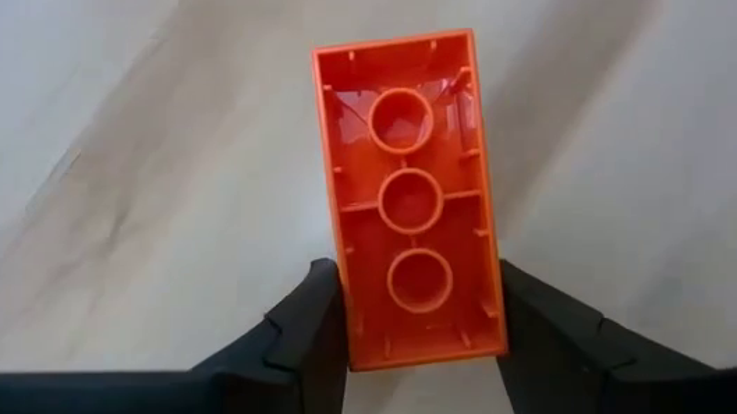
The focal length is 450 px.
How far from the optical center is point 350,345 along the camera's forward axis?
0.09 m

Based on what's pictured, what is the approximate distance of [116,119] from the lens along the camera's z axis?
0.479 feet

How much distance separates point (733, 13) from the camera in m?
0.14

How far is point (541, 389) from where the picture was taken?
7.6 cm

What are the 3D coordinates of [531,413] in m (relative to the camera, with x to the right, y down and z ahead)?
(0.029, 0.037, 0.080)

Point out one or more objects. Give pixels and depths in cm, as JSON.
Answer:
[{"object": "orange block", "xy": [410, 201], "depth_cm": 9.1}]

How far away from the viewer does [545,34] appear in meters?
0.14

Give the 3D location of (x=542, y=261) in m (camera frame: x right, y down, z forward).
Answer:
(0.051, 0.016, 0.132)

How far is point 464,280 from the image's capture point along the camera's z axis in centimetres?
9.2

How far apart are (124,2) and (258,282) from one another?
0.339ft

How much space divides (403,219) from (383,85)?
2.9 cm

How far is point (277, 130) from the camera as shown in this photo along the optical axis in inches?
5.58

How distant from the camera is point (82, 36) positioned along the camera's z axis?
149 millimetres

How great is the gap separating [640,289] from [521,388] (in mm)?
69

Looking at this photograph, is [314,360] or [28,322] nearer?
[314,360]

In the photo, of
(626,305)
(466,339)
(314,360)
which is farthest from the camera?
(626,305)

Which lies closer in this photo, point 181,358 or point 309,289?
point 309,289

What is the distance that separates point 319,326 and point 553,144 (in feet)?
0.32
